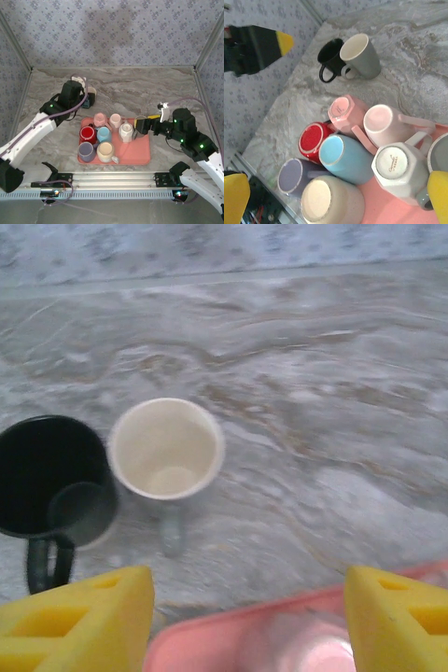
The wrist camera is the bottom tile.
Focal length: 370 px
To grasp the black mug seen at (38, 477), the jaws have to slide left.
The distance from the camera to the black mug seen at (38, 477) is 0.29m.
